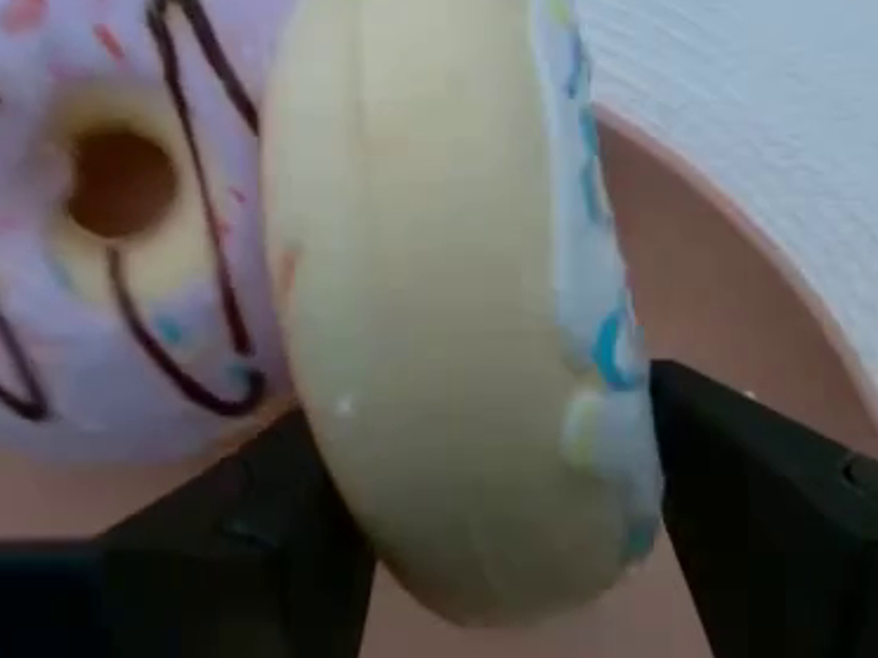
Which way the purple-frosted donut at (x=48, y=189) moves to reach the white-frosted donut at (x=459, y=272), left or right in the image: right.
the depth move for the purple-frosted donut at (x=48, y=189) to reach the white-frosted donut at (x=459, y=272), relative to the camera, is closer
